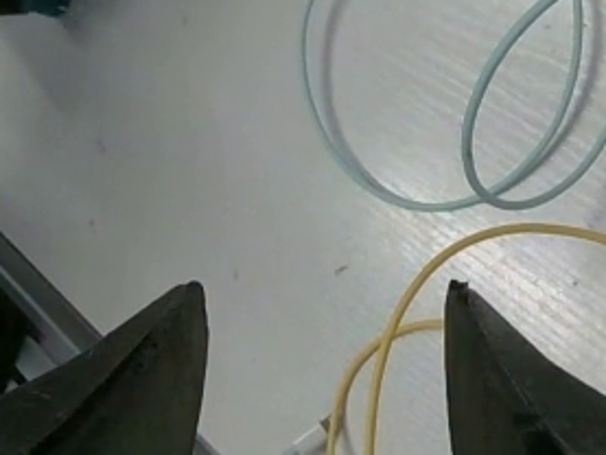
[request] Measure the straight-line distance from the surface at (x=510, y=114) to the surface at (x=508, y=156).
[reply] 1.5 cm
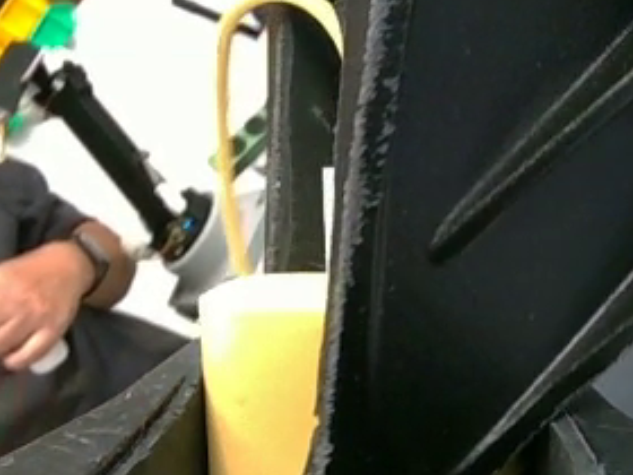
[request] Measure the straight-line distance from the surface at (x=586, y=152) to the surface at (x=132, y=35).
[reply] 217.3 cm
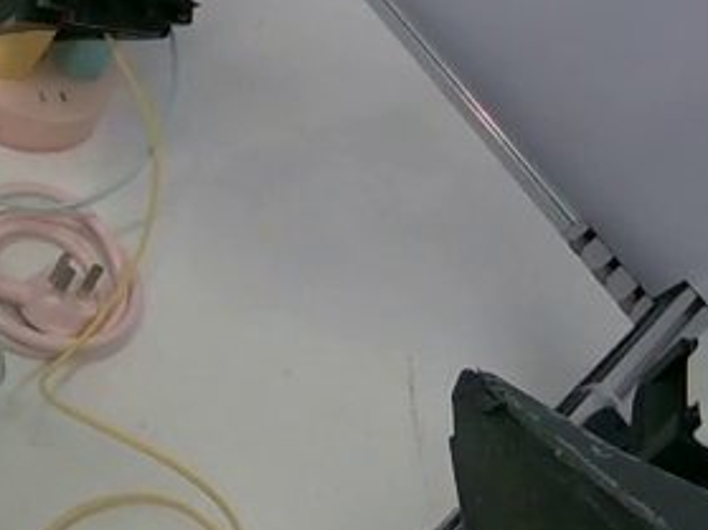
[request] Measure the straight-line distance from the surface at (x=341, y=145) to the surface at (x=686, y=133).
[reply] 27.4 cm
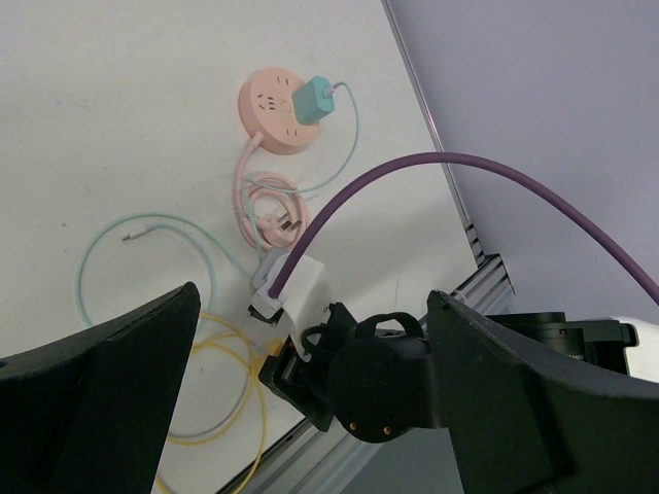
[request] Measure the straight-line distance from the surface at (x=98, y=463) to the surface at (x=453, y=230).
[reply] 70.5 cm
